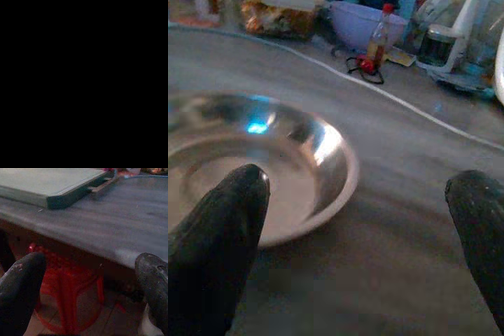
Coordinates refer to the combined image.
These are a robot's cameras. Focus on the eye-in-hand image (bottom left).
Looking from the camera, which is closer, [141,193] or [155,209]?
[155,209]

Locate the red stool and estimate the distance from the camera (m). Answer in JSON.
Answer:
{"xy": [69, 297], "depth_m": 0.512}

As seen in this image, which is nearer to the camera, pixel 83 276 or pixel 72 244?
pixel 72 244

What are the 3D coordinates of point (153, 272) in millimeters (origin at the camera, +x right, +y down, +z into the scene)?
(38, 11, 78)

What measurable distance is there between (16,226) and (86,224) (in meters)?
0.127

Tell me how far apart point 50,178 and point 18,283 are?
322 mm

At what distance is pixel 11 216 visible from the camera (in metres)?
0.234

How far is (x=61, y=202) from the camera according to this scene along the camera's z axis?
23.9cm

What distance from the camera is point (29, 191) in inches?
9.92

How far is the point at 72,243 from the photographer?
193 mm

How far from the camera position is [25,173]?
0.364 meters

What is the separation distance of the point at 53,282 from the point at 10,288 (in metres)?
0.445

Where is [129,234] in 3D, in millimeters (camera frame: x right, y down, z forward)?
(58, -22, 182)

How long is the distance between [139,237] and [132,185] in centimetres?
22.9

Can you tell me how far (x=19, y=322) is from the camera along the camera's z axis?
0.063 m

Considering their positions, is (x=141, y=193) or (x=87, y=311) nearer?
(x=141, y=193)

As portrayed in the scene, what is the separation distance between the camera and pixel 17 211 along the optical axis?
23.9cm

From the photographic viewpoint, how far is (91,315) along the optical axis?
2.686 feet
